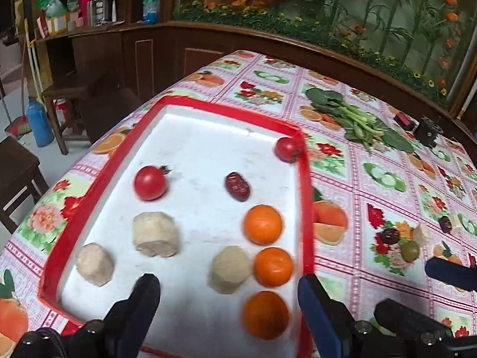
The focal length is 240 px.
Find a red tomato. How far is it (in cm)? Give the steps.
Location: (150, 182)
Edges: (133, 183), (167, 183)
Span in the image = 167 - 133 = 34 px
Real span ≈ 3.2 cm
Depth = focal length * real span / span in the image = 240 * 3.2 / 34 = 22.6 cm
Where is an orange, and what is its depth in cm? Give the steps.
Location: (263, 225)
Edges: (243, 224), (282, 224)
Span in the image = 282 - 243 = 39 px
Real span ≈ 3.5 cm
Depth = focal length * real span / span in the image = 240 * 3.5 / 39 = 21.5 cm
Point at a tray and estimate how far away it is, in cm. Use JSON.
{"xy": [203, 141], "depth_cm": 29.9}
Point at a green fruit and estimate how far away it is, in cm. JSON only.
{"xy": [410, 250], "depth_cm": 22.3}
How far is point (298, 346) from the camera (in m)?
0.158
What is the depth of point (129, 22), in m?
1.020
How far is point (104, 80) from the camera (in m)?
1.117
